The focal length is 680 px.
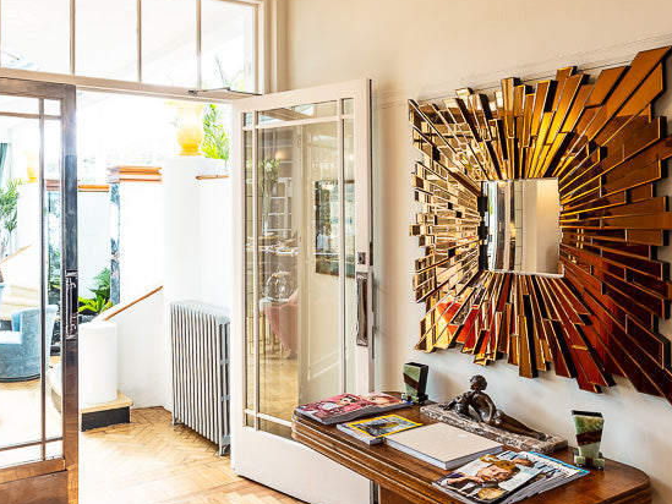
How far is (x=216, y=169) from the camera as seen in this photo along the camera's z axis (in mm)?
5229

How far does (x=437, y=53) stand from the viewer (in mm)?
3115

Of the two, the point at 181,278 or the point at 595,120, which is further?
the point at 181,278

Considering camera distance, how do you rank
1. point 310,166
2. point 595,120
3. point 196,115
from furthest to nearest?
1. point 196,115
2. point 310,166
3. point 595,120

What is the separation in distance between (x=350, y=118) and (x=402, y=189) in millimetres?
462

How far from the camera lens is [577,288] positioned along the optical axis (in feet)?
8.45

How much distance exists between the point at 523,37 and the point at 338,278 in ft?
4.97

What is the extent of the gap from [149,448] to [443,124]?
9.44 ft

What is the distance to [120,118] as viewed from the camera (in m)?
7.34

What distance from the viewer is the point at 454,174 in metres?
2.99

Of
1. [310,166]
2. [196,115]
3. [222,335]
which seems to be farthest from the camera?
[196,115]

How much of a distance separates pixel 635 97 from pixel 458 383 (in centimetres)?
142

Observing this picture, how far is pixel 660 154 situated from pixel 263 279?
2.25 m

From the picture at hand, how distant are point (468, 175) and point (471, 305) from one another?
0.55 m

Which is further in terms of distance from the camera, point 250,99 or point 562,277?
point 250,99

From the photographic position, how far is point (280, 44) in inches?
161

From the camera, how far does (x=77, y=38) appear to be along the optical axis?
3.36m

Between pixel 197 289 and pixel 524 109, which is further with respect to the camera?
pixel 197 289

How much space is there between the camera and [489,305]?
9.45 feet

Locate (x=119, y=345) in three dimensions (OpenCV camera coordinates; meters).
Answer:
(-1.73, 0.74, 5.32)

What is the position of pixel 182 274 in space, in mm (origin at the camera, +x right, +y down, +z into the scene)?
(-1173, 166, 5105)

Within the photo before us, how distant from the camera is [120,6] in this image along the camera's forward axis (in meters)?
3.56

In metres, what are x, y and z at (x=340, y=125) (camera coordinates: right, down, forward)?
(0.02, -0.66, 3.49)
